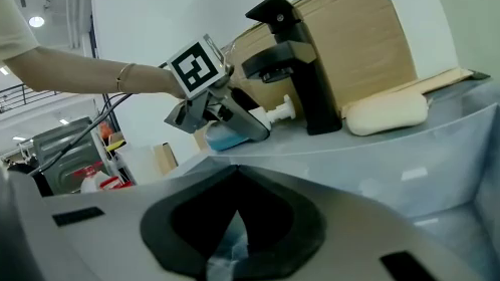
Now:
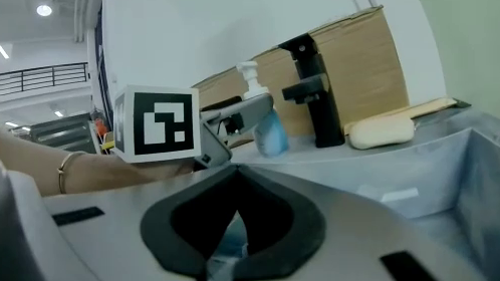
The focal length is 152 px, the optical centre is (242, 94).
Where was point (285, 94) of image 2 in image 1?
[246, 69]
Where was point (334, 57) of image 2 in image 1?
[324, 28]
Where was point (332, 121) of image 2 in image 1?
[325, 103]
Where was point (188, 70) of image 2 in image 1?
hidden
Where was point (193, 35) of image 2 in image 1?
[176, 25]
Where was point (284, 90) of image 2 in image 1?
[244, 64]
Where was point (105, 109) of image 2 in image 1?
[109, 111]
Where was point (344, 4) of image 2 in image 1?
out of view
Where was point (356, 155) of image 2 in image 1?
[359, 143]
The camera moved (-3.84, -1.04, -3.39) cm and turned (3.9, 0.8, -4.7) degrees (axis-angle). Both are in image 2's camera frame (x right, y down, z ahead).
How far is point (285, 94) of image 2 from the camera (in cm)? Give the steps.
Match in image 1: (246, 69)
Lens distortion: small
With the camera's turn undone = (246, 69) rotated by (-3.9, -0.8, 4.7) degrees = (245, 80)
Parallax in x = 245 − 285 = -40 px
Pixels from centre = 245 − 242 = 3 px
Depth = (focal length × move right − pixels from centre × move ahead) / parallax = (152 × (-3.84) − 3 × (-3.39)) / (-40) = (-583.68 − (-10.17)) / (-40) = -573.51 / (-40) = 14.3 cm
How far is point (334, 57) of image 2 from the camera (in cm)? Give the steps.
Match in image 1: (324, 28)
Lens distortion: too large to triangulate
Estimated depth ≈ 25.9 cm
